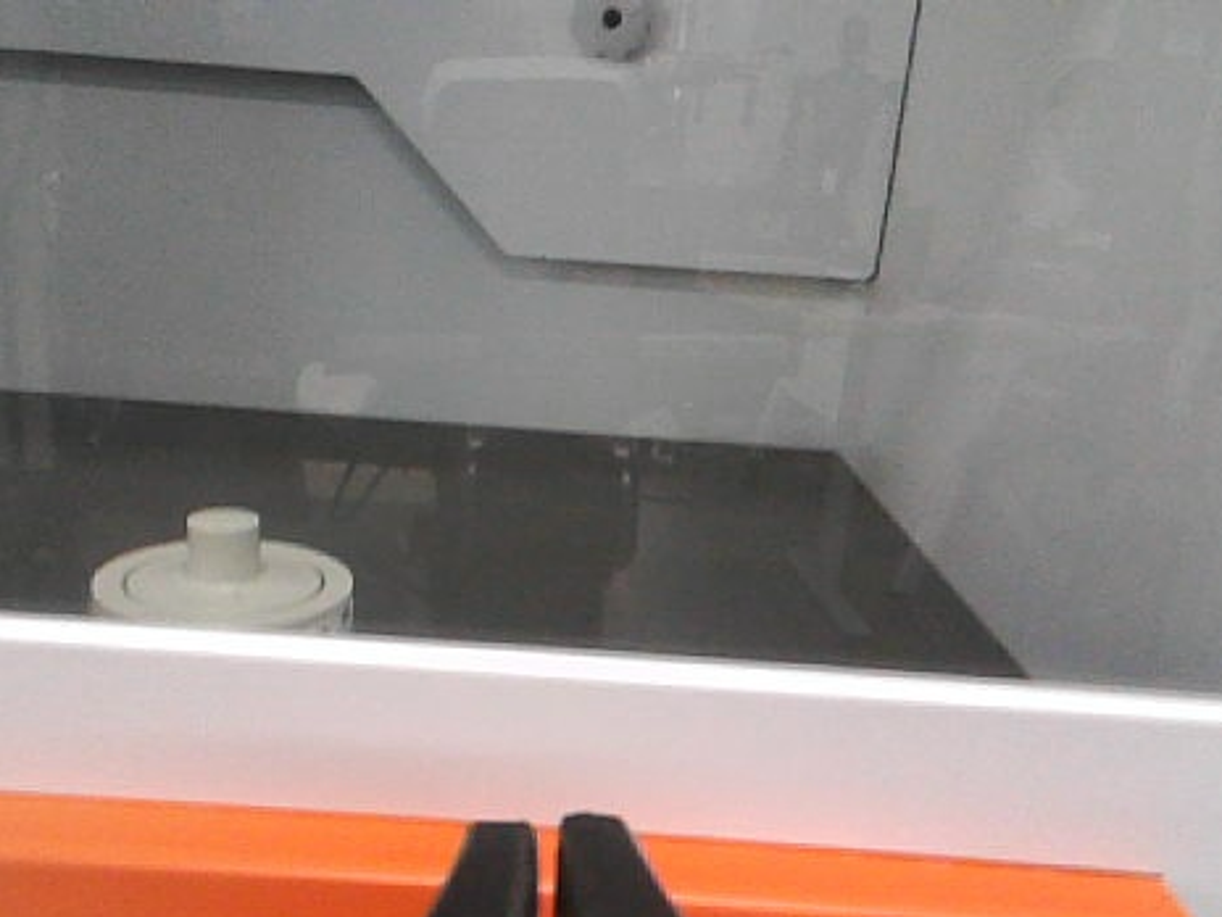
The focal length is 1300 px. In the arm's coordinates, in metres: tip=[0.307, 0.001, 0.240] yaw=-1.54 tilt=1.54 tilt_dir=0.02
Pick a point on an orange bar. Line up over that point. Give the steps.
Orange bar: pixel (96, 876)
Going straight down, the gripper lands: below the image
Offset right in the image ≈ -0.082 m
Offset up in the image ≈ 0.113 m
Image right, in the arm's axes = (cos(yaw), sin(yaw)) = (cos(-1.54), sin(-1.54)) = (0.031, -1.000)
Image up, in the arm's axes = (-sin(yaw), cos(yaw)) = (1.000, 0.031)
Move = offset right × image right + offset up × image up = -0.082 × (0.031, -1.000) + 0.113 × (1.000, 0.031) = (0.110, 0.086) m
Target = tip + move = (0.307, 0.001) + (0.110, 0.086) = (0.417, 0.087) m
Length of the move = √(0.110² + 0.086²) = 0.140 m
Lined up already (within 0.02 m)? 0.140 ≥ 0.02, so no
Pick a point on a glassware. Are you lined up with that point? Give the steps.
Glassware: pixel (219, 573)
Going straight down, the gripper lands: below the image
Offset right in the image ≈ -0.093 m
Offset up in the image ≈ 0.269 m
Image right, in the arm's axes = (cos(yaw), sin(yaw)) = (cos(-1.54), sin(-1.54)) = (0.031, -1.000)
Image up, in the arm's axes = (-sin(yaw), cos(yaw)) = (1.000, 0.031)
Move = offset right × image right + offset up × image up = -0.093 × (0.031, -1.000) + 0.269 × (1.000, 0.031) = (0.266, 0.101) m
Target = tip + move = (0.307, 0.001) + (0.266, 0.101) = (0.573, 0.102) m
Length of the move = √(0.266² + 0.101²) = 0.285 m
Lined up (within 0.02 m)? 0.285 ≥ 0.02, so no
